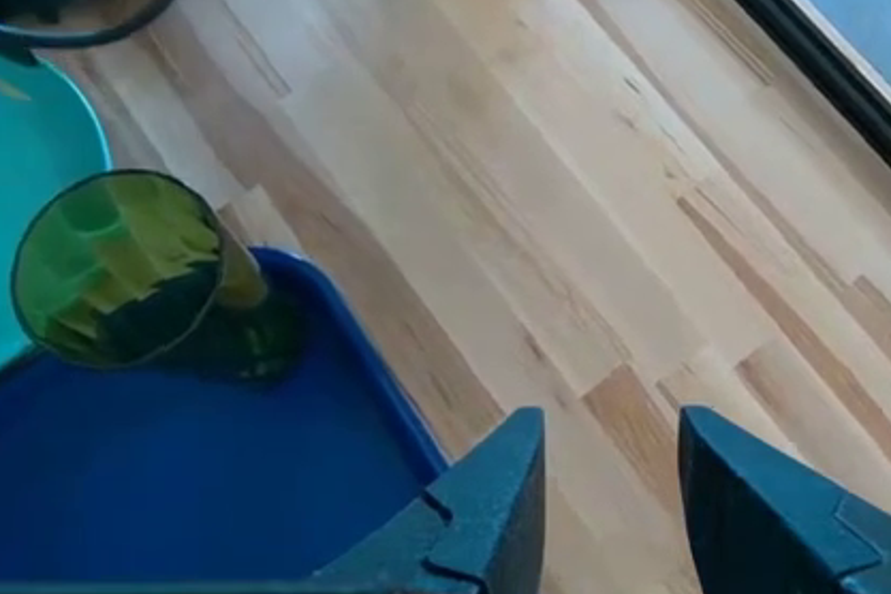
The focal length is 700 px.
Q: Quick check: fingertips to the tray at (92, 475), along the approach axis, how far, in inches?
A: 10.6 in
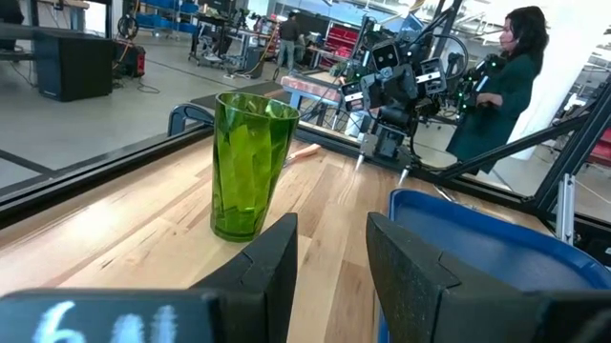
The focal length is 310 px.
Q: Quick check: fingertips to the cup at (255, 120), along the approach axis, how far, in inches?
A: 7.8 in
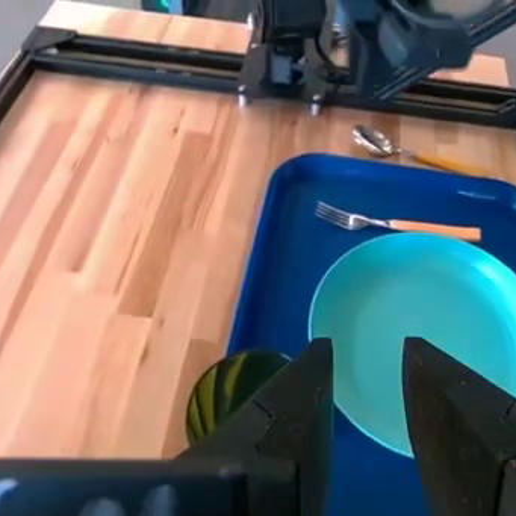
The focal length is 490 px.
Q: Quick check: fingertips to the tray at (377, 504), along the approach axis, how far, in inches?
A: 9.8 in
